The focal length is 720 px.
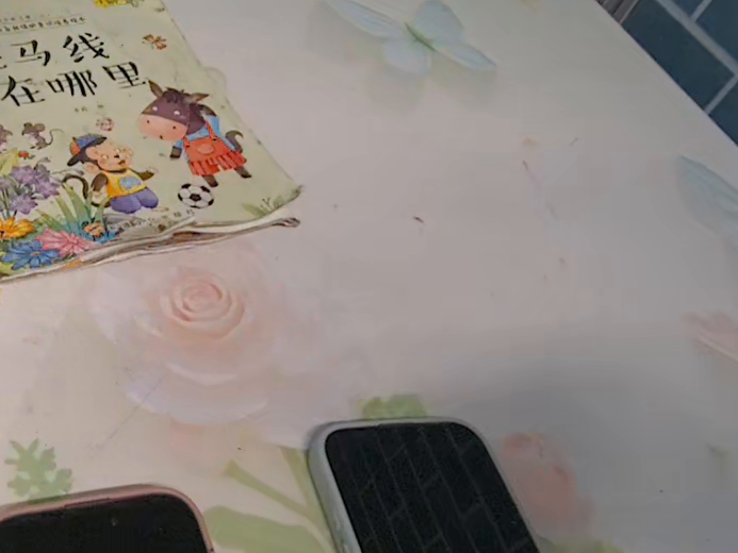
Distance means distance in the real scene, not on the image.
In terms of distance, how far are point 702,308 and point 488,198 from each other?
0.121 metres

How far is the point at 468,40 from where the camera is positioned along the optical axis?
0.575m

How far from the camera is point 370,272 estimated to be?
0.361m

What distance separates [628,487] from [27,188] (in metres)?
0.279

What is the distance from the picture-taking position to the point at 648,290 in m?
0.453

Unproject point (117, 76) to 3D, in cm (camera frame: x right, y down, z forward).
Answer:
(-12.8, -9.7, 36.9)

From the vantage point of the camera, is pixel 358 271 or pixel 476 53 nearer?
pixel 358 271

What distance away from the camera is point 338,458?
0.869 feet

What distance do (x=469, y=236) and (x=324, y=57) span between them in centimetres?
14.5

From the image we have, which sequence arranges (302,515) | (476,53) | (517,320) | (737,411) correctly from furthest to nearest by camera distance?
(476,53) > (737,411) > (517,320) > (302,515)

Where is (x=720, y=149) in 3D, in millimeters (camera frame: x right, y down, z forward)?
(214, -70, 613)

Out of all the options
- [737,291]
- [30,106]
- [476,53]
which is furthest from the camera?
[476,53]

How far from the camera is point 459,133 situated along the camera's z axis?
0.483 meters

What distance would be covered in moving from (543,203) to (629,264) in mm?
53

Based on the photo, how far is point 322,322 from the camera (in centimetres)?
32.3

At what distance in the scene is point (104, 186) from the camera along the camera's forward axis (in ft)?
1.028

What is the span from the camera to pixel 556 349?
0.383m

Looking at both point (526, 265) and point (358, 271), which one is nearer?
point (358, 271)

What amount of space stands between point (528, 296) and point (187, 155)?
179 mm

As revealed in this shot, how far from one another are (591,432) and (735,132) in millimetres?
418

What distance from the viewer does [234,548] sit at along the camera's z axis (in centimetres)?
23.0

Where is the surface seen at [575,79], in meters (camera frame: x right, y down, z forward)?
(0.124, -0.118, 0.600)

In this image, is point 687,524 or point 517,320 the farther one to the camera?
point 517,320
